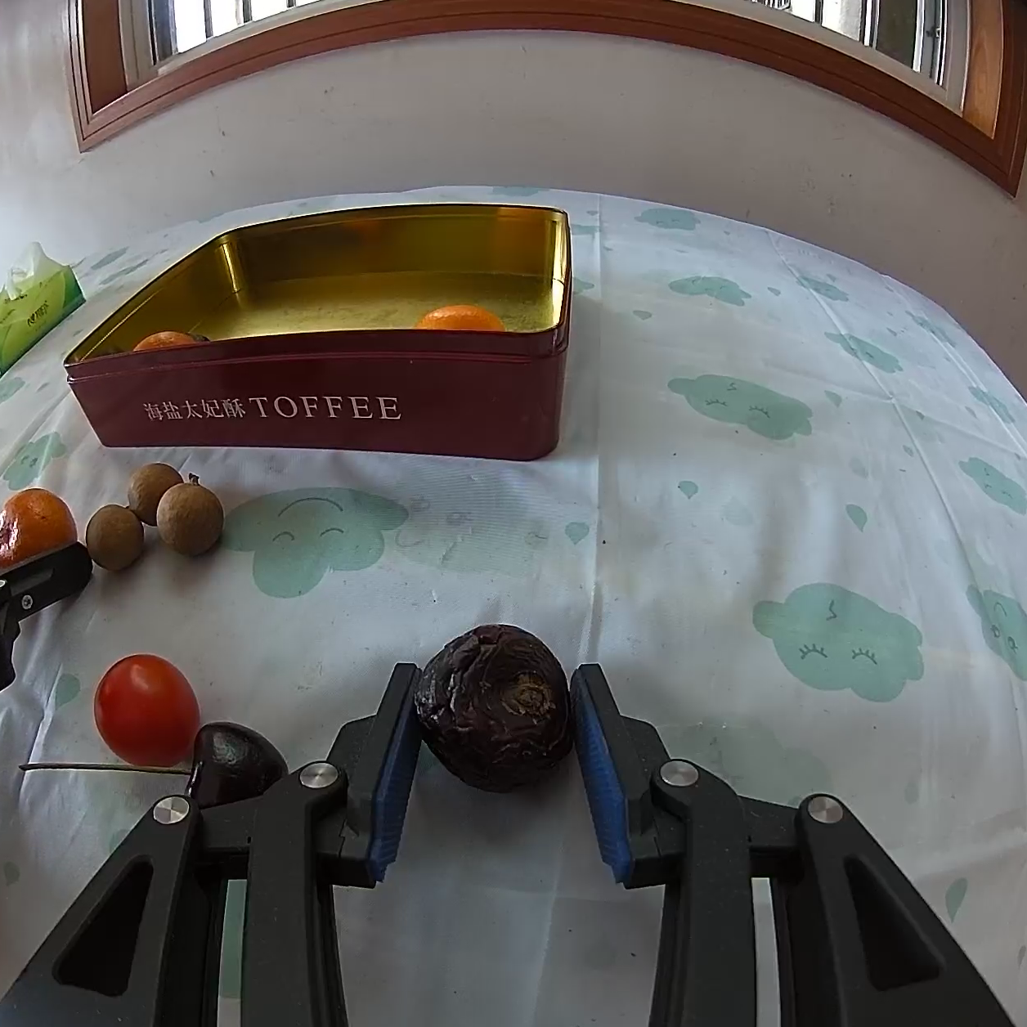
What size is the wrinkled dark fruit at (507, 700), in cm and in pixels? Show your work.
Actual size: about 3.4 cm
Opposite edges: (438, 758), (557, 659)
Size in pixels = sqrt((557 - 438)^2 + (758 - 659)^2) = 155 px
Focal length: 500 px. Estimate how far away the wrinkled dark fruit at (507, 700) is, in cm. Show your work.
Depth = focal length * actual size / size in pixels = 500 * 3.4 / 155 = 11.0 cm
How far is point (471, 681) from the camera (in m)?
0.103
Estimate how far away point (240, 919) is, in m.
0.088
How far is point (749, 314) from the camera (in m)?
0.270
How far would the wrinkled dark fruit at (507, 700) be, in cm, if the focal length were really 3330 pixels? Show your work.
Depth = focal length * actual size / size in pixels = 3330 * 3.4 / 155 = 73.0 cm
